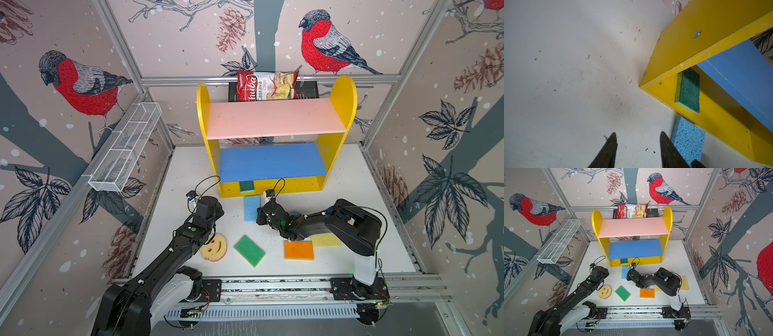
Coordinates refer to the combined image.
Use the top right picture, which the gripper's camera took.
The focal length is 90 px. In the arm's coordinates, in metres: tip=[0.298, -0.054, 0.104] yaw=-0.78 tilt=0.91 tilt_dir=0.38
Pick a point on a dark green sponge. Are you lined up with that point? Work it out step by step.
Dark green sponge: at (688, 89)
Going straight down, the gripper lands at: (612, 128)
Offset right in the picture ≈ 0.182 m
Offset up in the picture ≈ 0.080 m
Picture right, in the arm's axes = (cos(yaw), sin(yaw)) = (cos(-0.78), sin(-0.78)) = (0.711, -0.703)
Picture up, in the arm's axes = (-sin(yaw), cos(yaw)) = (0.703, 0.711)
Move = offset right × picture right + offset up × picture up = 0.182 × (0.711, -0.703) + 0.080 × (0.703, 0.711) = (0.186, -0.071) m
New position = tip + move = (0.298, -0.054) + (0.186, -0.071) = (0.484, -0.125) m
Length of the move = √(0.186² + (-0.071)²) = 0.199 m
Lined up (within 0.02 m)? 0.199 ≥ 0.02, so no
